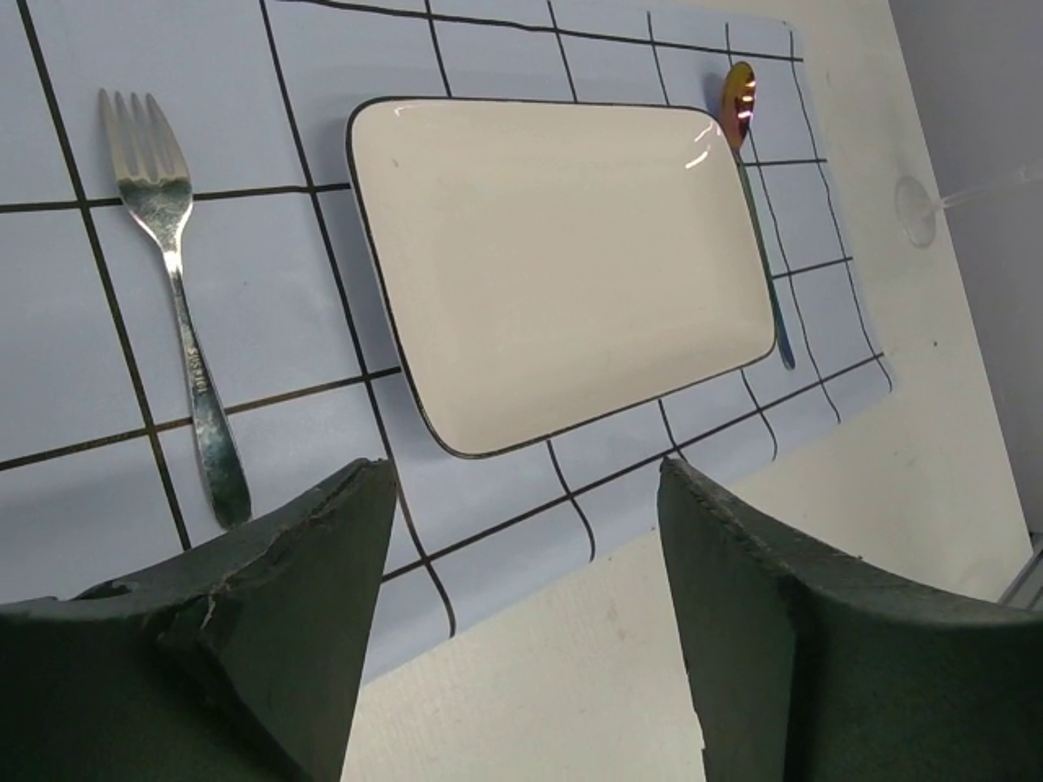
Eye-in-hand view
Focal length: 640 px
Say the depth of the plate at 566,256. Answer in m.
0.331
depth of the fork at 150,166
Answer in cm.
22.9
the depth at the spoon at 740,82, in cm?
41.8
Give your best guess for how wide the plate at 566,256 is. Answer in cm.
15.4
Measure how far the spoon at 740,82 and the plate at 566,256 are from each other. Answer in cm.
20.1
